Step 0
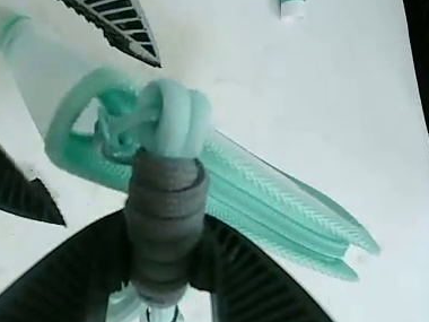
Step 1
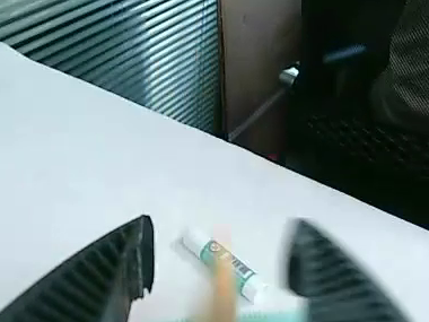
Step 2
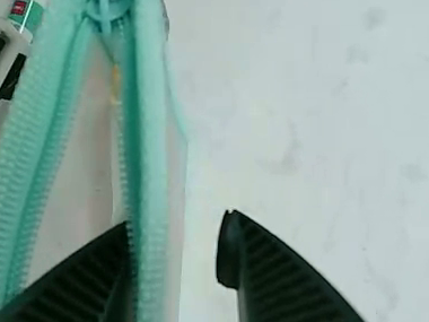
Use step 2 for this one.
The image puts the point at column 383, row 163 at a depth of 31 cm.
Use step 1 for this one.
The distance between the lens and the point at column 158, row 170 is 52 cm.
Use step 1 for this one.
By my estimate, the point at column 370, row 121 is 81 cm from the camera.
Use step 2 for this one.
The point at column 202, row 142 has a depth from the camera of 31 cm.
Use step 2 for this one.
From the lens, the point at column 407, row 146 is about 31 cm away.
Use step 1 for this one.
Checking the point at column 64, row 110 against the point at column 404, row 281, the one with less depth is the point at column 404, row 281.
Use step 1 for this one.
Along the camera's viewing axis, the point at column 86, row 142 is 54 cm out.
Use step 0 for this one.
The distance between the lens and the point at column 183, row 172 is 12 cm.
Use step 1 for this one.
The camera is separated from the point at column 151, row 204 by 48 cm.
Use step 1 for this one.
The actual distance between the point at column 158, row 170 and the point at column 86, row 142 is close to 9 cm.
